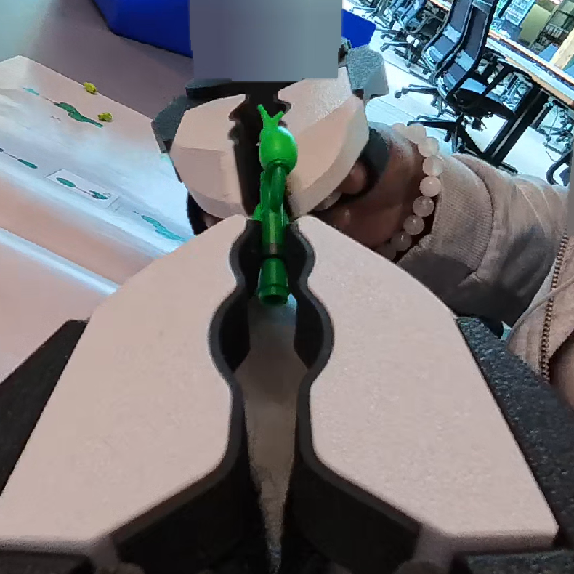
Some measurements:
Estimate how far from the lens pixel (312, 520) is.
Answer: Approx. 7.8 centimeters.
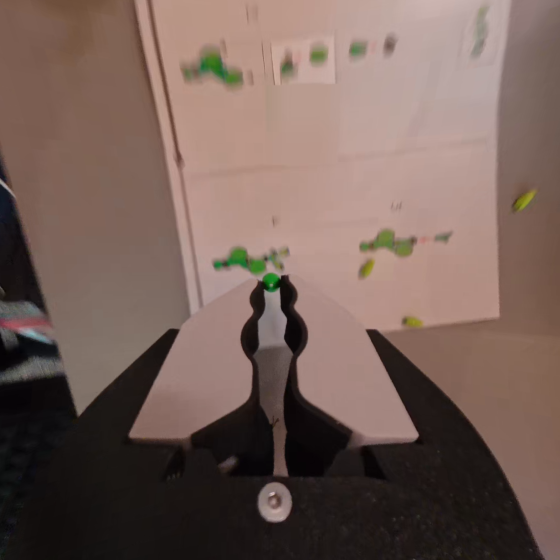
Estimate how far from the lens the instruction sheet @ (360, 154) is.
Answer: Approx. 16.1 centimeters.
